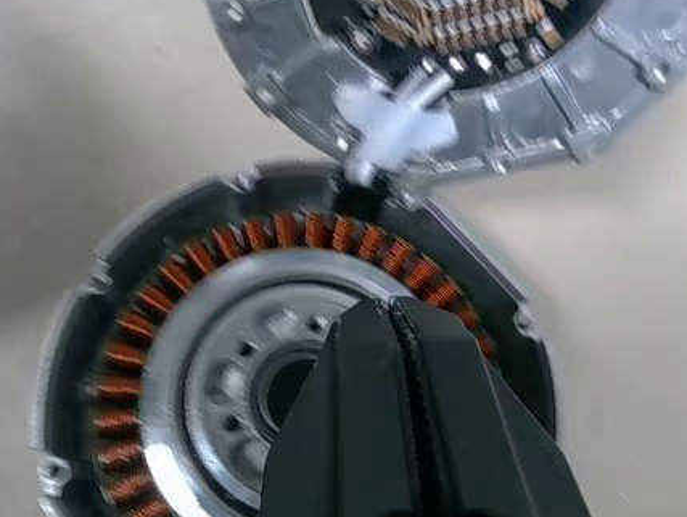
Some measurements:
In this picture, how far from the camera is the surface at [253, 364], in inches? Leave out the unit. 4.7
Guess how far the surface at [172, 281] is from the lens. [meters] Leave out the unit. 0.127
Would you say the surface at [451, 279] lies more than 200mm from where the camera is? no
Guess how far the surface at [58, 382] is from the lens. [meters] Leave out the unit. 0.112
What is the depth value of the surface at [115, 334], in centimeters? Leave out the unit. 12.2
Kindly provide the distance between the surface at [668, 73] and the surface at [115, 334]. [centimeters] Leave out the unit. 11.2
